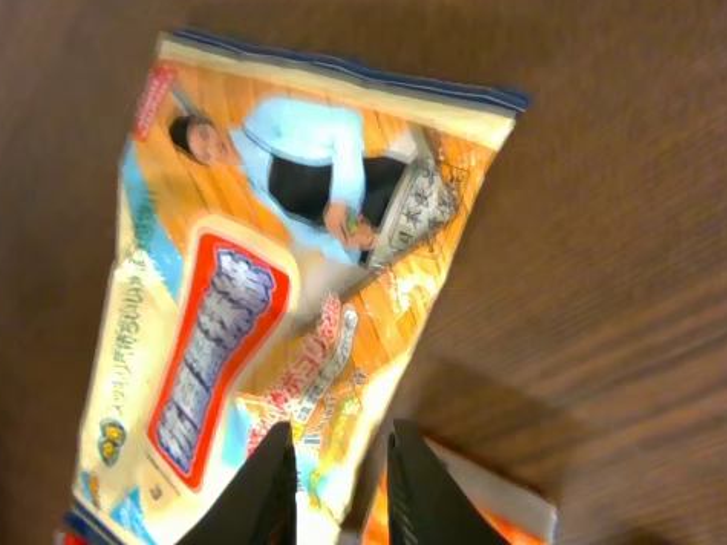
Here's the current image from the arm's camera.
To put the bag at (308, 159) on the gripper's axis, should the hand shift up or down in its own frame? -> Up
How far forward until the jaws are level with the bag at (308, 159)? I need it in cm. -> Approx. 7.8cm
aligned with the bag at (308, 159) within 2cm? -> No
